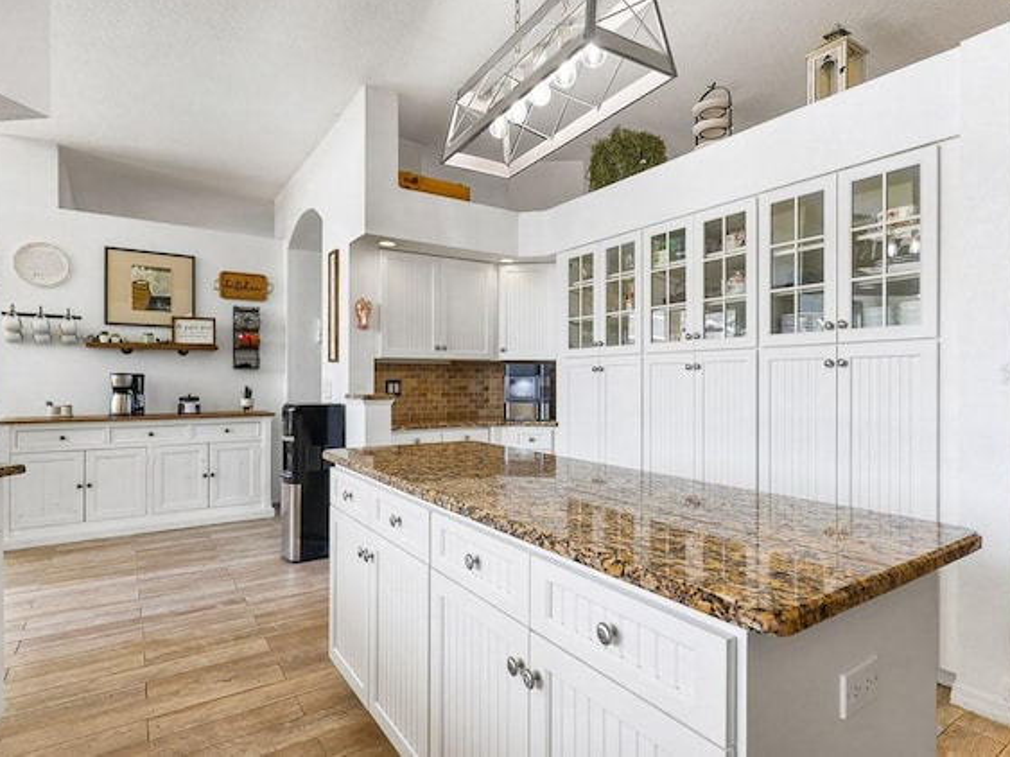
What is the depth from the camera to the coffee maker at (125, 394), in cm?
459.4
